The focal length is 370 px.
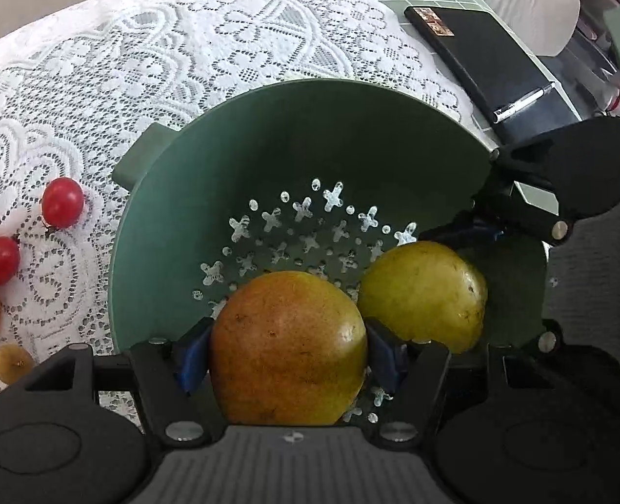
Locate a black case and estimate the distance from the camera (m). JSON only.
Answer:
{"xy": [486, 58], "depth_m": 0.310}

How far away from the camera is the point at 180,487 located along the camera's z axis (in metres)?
0.046

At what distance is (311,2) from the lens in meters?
0.314

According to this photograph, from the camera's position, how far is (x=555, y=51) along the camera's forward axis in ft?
2.602

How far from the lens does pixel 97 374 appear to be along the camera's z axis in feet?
0.270

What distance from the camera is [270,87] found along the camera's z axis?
15.8cm

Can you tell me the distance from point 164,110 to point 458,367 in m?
0.253

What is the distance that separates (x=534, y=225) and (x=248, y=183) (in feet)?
0.488

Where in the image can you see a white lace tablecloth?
[144, 49]

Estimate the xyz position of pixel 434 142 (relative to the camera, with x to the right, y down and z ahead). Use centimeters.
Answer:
(6.8, -5.8, 18.2)

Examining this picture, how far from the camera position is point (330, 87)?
0.549 ft

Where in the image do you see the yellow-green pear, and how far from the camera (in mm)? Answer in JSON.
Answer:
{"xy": [425, 296], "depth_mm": 163}

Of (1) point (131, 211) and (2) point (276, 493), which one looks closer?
(2) point (276, 493)

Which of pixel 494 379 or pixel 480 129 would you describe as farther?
pixel 480 129

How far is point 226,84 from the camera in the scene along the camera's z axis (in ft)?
0.848

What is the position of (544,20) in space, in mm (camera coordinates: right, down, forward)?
(619, -586, 649)

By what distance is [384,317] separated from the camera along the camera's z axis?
6.73 inches

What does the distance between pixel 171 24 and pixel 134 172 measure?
0.775 ft

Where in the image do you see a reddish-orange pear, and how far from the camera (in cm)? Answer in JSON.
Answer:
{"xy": [288, 346], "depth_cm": 11.0}

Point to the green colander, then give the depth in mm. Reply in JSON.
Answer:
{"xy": [315, 132], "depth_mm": 189}

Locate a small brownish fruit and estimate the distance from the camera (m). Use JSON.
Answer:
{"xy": [13, 363], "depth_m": 0.150}
